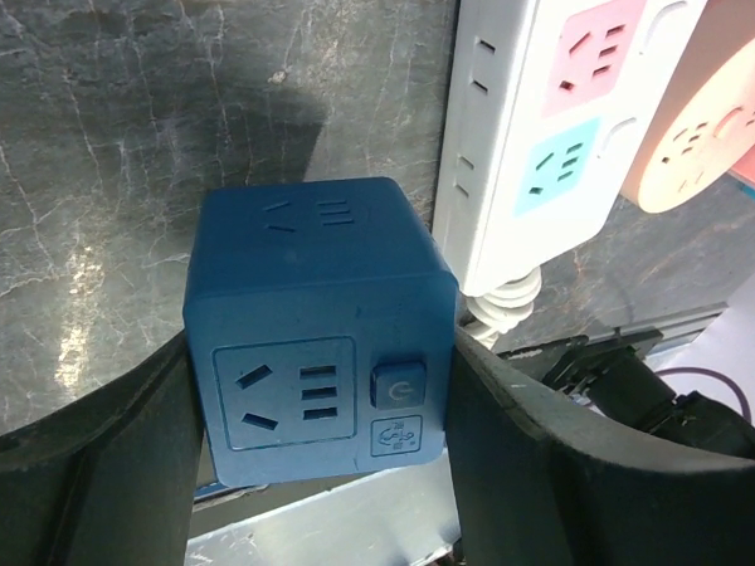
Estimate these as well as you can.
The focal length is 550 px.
Shifting the blue plug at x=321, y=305 which way, right or left in the camera view, would widen the horizontal gap between it and the white power strip?
left

If I tell someone to run a cable straight from the camera to one object, which needs less cable, the white power strip or the blue plug?
the blue plug

If you read the image row by row starting at the bottom edge, which of the blue plug or the white power strip comes up first?
the blue plug

If the wrist camera were aimed at the blue plug, which way should it pan to aim at the white power strip, right or left?
right

If this image were a map with north pointing up, which of the white power strip or the blue plug would lie further north?
the white power strip

